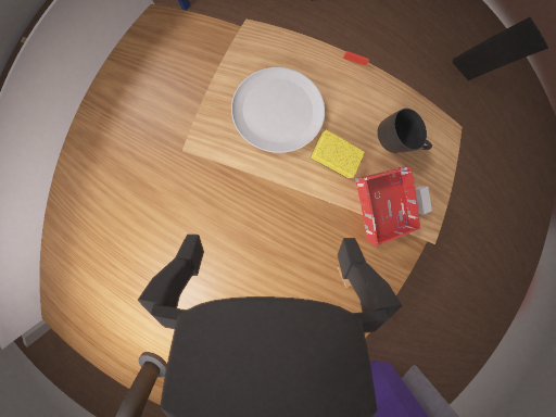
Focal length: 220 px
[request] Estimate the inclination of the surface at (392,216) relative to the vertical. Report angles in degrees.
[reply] 90°
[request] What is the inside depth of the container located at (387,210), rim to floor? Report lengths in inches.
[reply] 1.5 inches
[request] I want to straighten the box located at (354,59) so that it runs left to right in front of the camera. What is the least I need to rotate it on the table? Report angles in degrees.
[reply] 10°
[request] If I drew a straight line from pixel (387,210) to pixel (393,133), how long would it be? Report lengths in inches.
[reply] 6.6 inches
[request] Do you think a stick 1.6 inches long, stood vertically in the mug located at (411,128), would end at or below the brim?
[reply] yes
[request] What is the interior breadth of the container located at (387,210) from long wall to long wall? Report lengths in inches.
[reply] 4.4 inches
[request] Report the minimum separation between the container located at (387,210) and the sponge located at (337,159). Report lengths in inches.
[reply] 0.6 inches
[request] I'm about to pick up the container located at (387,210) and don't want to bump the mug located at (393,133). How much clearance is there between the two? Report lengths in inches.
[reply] 1.2 inches
